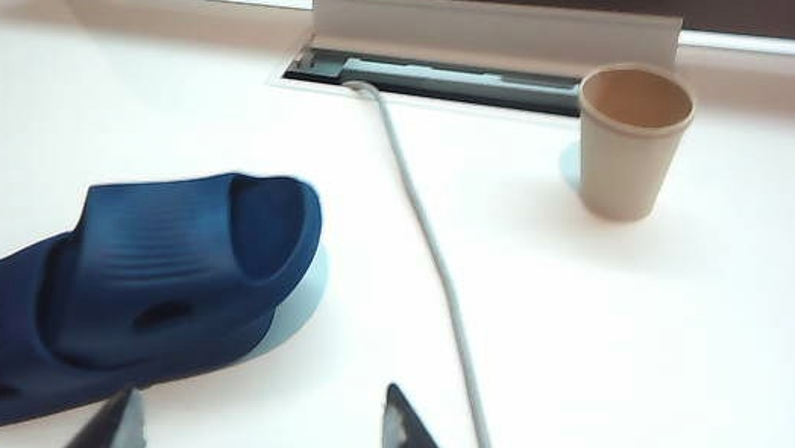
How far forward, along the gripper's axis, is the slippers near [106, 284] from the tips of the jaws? approximately 0.234 m
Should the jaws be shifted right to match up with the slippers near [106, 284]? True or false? false
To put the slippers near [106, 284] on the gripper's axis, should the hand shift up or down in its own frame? down
